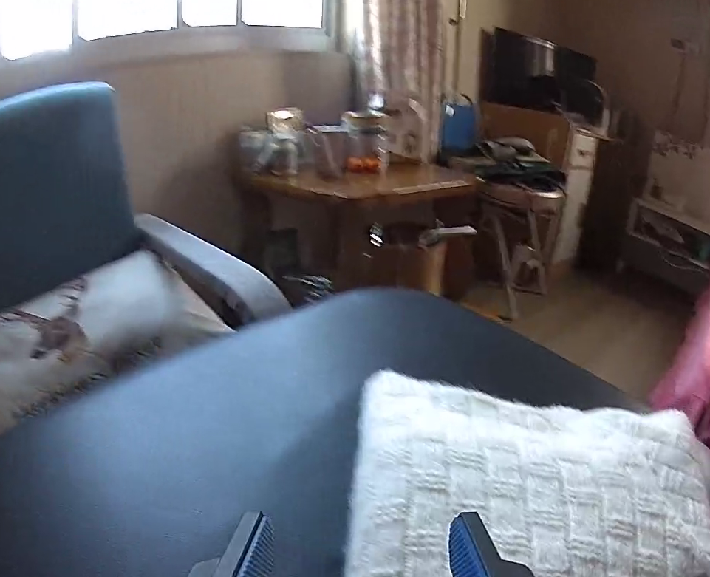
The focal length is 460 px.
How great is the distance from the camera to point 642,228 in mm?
2135

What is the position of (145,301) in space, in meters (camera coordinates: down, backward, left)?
(0.009, -0.733, 0.362)

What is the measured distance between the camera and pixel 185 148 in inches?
47.75

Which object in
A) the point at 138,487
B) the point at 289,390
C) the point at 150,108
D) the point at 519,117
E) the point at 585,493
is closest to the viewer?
the point at 585,493

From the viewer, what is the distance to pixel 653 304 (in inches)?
75.34

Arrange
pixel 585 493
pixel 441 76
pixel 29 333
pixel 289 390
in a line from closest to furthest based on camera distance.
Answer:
pixel 585 493 → pixel 289 390 → pixel 29 333 → pixel 441 76

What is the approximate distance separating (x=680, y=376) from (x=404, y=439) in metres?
0.85

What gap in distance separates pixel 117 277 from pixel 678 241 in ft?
8.19

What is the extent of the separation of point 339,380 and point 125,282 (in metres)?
0.53

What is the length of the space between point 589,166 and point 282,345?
2.01m

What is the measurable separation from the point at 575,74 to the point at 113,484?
2633mm

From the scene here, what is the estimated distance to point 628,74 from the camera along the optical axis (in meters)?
2.06

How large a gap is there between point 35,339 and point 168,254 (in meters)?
0.29

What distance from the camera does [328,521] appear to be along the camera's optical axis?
28.3cm

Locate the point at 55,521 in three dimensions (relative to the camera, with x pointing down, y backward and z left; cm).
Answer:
(16.5, -26.1, 23.8)

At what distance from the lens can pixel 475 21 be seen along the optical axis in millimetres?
1807

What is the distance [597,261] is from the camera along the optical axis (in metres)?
2.36

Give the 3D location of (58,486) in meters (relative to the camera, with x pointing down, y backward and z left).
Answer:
(0.149, -0.293, 0.251)

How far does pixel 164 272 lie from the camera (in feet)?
2.67

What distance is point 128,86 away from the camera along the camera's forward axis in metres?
1.05

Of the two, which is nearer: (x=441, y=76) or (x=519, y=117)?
(x=441, y=76)

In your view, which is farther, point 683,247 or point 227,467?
point 683,247

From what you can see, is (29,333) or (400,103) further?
(400,103)
